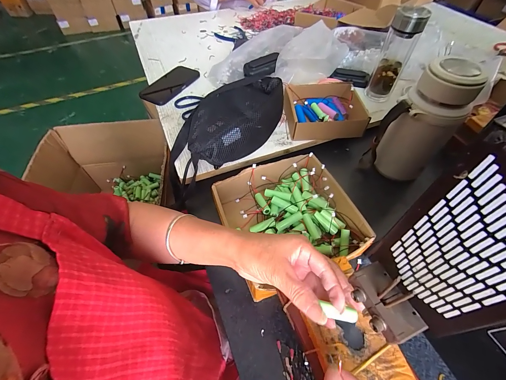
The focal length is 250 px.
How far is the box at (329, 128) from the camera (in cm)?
55.8
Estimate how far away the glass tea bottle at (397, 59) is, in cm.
56.2
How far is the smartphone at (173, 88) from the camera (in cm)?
66.1
